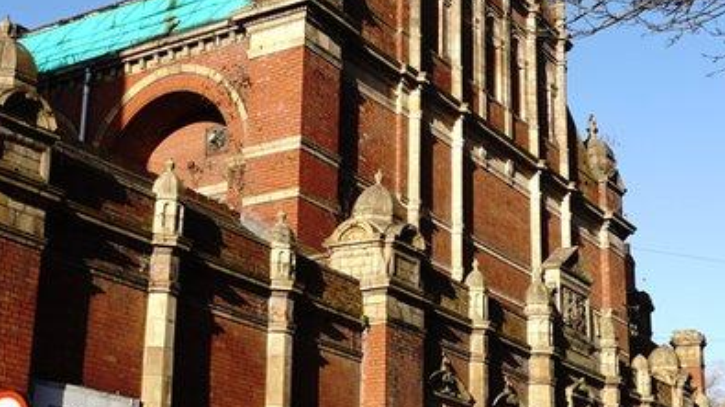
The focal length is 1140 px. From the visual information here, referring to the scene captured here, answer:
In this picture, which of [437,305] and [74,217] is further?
[437,305]

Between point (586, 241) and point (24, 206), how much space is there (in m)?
23.8

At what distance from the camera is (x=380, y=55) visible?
2593 centimetres

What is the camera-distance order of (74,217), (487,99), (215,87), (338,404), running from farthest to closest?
(487,99)
(215,87)
(338,404)
(74,217)

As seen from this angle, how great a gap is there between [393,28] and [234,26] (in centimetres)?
423

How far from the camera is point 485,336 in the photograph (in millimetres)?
23016

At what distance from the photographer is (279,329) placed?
17693 millimetres

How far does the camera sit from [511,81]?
3209 cm

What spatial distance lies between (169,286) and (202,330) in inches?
48.2

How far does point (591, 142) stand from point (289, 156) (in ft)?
52.3

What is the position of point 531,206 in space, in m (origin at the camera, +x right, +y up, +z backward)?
(4.71, -0.09, -31.68)

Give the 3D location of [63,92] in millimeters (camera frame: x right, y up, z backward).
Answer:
(-7428, 2737, -28921)

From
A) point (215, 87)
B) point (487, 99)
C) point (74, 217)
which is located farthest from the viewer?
point (487, 99)

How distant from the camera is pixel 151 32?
2791 centimetres

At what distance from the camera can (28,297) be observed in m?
13.7

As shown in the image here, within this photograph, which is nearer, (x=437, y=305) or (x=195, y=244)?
(x=195, y=244)

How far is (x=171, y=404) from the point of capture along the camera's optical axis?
15516mm

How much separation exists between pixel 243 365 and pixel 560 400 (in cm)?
1096

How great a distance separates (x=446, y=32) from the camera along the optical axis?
29.1m

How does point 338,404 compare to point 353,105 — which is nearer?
point 338,404

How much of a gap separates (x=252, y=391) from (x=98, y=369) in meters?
3.08

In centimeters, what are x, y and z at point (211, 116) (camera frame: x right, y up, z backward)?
(-340, 196, -2620)

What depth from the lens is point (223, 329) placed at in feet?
55.5
